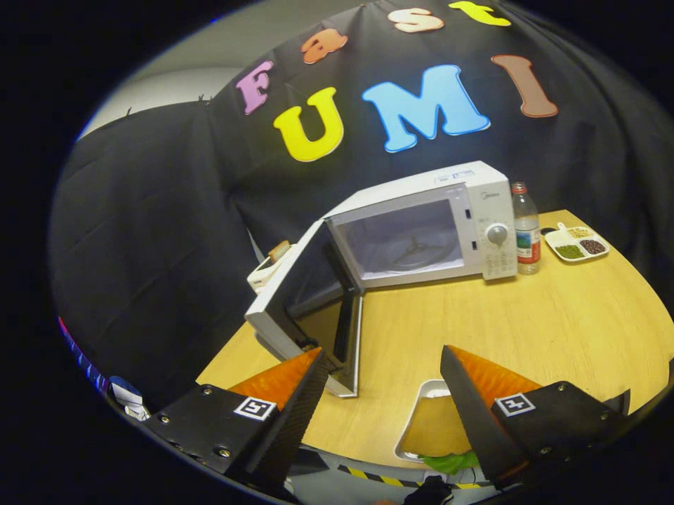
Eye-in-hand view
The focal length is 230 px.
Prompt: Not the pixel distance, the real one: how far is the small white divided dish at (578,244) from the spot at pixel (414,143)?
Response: approximately 23.1 inches

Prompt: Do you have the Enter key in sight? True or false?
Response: false

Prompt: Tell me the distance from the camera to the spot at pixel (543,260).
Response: approximately 14.0 inches

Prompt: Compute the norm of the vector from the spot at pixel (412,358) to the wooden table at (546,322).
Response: approximately 9.7 inches

